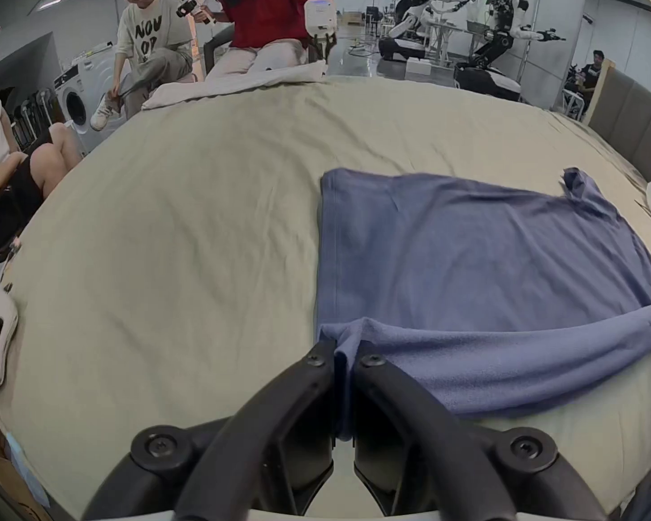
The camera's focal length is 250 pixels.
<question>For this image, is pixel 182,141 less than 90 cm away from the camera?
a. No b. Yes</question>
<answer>b</answer>
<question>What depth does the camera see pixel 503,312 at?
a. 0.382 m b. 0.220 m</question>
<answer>b</answer>
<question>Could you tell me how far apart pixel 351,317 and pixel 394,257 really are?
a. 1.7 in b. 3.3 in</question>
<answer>b</answer>
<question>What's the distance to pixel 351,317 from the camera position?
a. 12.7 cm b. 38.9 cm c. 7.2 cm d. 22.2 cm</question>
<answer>d</answer>
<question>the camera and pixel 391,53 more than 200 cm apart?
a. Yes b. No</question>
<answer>a</answer>
